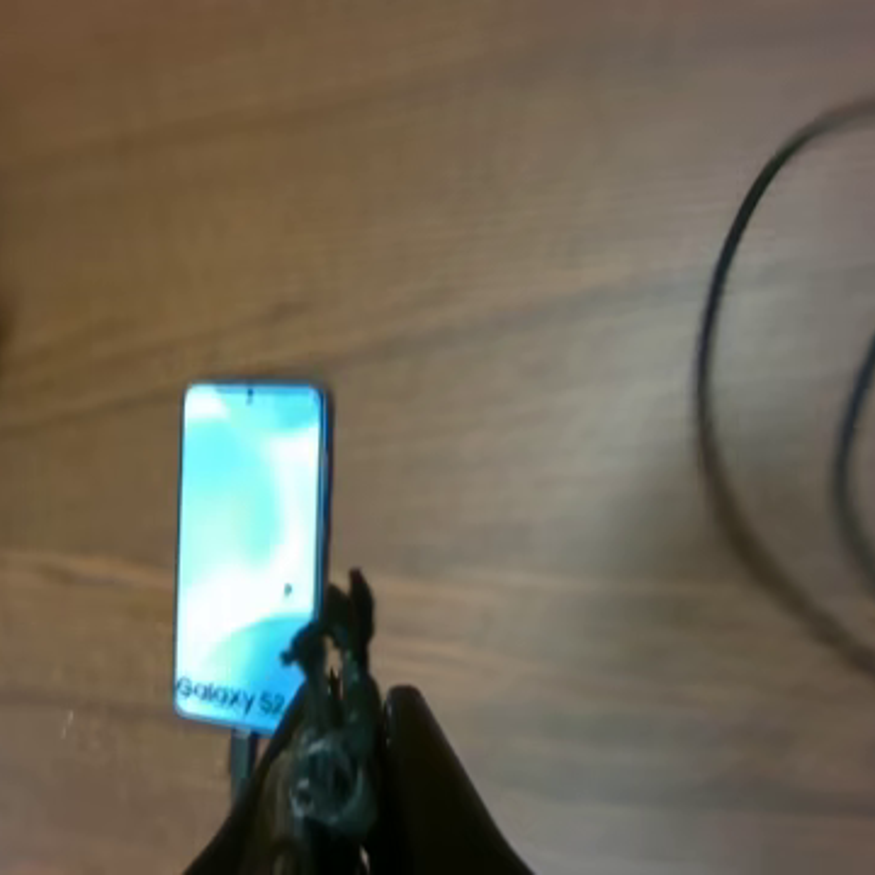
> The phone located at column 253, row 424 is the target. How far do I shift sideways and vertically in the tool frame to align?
Go 5.9 centimetres to the left and 7.4 centimetres down.
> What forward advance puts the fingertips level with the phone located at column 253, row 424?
25.7 centimetres from the fingertips.
